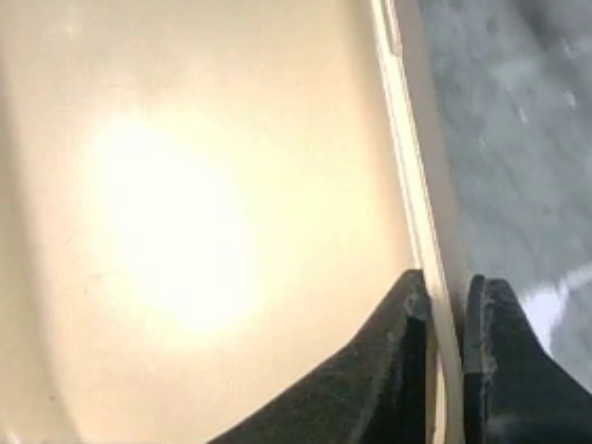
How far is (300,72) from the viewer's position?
175mm

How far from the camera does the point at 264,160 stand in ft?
0.584

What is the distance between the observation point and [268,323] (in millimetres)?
181

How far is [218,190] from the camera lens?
18.1 cm

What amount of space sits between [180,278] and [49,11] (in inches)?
2.24

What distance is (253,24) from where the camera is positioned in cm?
17.6

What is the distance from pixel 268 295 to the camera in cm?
18.1

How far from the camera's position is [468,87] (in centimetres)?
17.4

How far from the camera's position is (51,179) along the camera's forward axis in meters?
0.189

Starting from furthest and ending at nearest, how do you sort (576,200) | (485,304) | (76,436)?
(76,436), (576,200), (485,304)

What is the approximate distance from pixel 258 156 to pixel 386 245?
0.030 meters

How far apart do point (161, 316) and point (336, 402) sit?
9.6 centimetres

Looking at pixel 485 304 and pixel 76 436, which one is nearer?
pixel 485 304

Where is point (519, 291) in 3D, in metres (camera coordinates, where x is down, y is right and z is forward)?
(0.014, 0.044, 0.177)

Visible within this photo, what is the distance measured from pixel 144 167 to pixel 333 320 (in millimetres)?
47

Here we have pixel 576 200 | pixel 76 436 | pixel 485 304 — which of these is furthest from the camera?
pixel 76 436

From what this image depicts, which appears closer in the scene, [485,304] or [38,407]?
[485,304]

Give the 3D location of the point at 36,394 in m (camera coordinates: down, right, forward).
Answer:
(0.033, -0.049, 0.194)

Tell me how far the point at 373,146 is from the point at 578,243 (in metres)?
0.044

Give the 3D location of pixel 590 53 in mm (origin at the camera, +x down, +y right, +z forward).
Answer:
(-32, 56, 166)

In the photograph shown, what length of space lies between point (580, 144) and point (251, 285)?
0.069m

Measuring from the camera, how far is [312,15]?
173 mm
